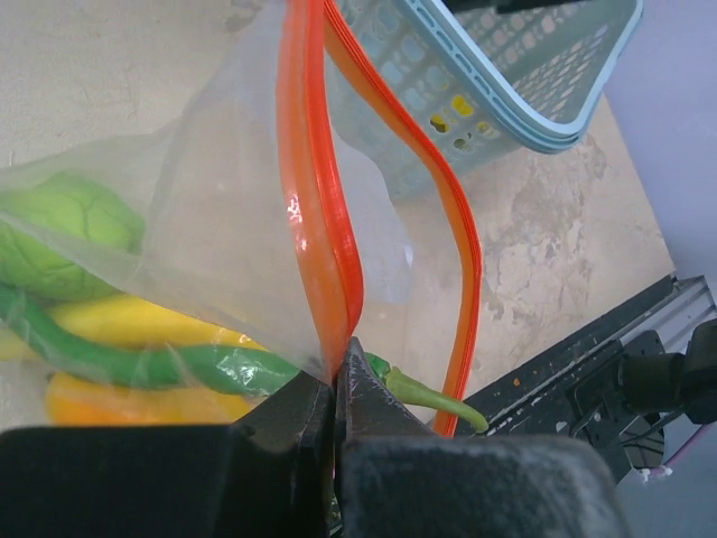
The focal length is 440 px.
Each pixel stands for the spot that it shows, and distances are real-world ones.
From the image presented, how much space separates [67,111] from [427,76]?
9.24 inches

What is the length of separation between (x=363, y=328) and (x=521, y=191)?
0.27 meters

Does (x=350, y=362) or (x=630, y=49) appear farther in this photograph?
(x=630, y=49)

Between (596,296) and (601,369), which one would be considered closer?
(601,369)

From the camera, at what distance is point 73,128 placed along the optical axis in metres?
0.28

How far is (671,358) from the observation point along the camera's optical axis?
1.488ft

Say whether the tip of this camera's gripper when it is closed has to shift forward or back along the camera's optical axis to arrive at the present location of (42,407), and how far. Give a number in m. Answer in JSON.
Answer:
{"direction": "forward", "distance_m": 0.092}

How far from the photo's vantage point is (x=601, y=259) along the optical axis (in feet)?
1.82

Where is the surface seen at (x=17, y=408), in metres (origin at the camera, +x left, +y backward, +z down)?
(0.190, -0.236, 0.074)

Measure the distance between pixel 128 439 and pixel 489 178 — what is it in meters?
0.49

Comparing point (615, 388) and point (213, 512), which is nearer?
point (213, 512)

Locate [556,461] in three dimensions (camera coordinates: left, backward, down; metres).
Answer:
(-0.014, -0.031, 0.014)

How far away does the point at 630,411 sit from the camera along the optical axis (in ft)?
1.59

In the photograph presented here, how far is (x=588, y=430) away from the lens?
44.8 centimetres

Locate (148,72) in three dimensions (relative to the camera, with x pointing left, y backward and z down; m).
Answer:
(0.159, -0.317, -0.148)

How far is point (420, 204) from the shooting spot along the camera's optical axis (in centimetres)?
42.0

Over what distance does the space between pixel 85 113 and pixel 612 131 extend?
678mm

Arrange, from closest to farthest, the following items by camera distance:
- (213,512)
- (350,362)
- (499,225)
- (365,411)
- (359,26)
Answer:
(213,512)
(365,411)
(350,362)
(359,26)
(499,225)

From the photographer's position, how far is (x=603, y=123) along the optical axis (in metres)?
0.64

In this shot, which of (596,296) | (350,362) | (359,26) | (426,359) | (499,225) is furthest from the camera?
(596,296)

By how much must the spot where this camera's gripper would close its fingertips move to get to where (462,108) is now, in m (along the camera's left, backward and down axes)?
(-0.068, -0.118, -0.126)

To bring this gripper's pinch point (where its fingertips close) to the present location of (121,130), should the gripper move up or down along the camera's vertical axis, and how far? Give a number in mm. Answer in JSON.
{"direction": "up", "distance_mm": 123}

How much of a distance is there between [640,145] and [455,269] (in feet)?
1.55

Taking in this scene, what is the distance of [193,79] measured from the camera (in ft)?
1.09

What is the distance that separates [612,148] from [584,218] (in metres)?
0.16

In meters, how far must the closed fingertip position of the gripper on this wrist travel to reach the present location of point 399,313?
0.23

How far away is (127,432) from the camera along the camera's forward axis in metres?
0.03
